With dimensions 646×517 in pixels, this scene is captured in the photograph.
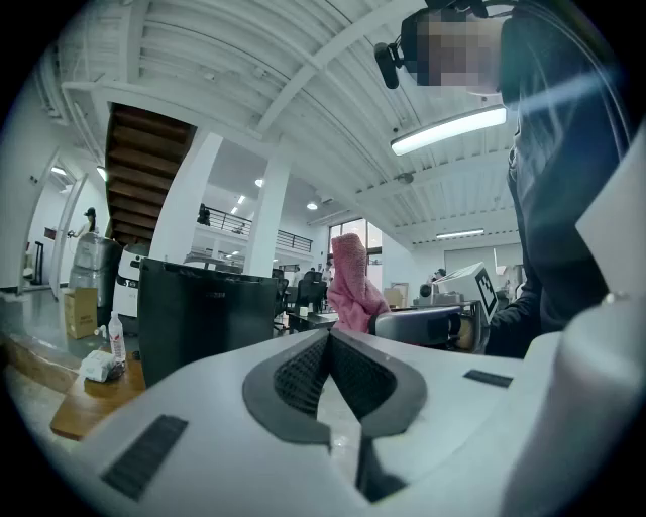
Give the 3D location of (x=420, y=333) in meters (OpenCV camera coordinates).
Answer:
(0.079, 0.067, 0.107)

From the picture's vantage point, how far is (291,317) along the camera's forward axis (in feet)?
5.707

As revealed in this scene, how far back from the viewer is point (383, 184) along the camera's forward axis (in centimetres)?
240.2

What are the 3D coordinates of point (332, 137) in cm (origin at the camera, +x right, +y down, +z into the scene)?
(7.8, -146.3, 164.5)

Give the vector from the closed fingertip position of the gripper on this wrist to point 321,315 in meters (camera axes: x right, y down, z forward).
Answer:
(-0.070, 0.732, 1.735)

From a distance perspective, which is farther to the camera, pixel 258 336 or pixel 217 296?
pixel 258 336

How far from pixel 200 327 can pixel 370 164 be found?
8.250 feet

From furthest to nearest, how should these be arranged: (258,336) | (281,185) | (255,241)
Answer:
(281,185) → (255,241) → (258,336)

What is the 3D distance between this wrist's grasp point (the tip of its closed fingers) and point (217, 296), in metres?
0.435

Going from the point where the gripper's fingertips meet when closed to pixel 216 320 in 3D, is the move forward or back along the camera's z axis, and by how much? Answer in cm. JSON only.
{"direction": "forward", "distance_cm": 26.8}

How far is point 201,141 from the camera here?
1.134 metres

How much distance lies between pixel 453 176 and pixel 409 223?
7.286ft

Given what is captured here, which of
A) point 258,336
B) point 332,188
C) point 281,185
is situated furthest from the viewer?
point 332,188

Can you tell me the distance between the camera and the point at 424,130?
1038mm

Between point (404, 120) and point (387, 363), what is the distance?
2.092 m

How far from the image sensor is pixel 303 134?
162.4 cm

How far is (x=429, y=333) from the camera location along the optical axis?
10.7cm

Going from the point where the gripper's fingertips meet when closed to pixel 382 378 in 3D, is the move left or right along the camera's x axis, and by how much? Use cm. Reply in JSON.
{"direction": "right", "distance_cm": 1.9}

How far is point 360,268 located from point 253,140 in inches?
79.78

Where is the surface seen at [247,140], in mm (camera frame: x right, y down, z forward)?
(-908, -1307, 1403)

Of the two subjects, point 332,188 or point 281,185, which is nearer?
point 281,185

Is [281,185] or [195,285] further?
[281,185]

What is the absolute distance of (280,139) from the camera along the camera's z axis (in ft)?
5.232

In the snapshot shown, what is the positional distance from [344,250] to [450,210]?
13.118 ft

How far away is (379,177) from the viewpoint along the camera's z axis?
2279 millimetres

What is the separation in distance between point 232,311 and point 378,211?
346.5cm

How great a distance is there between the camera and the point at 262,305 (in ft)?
1.653
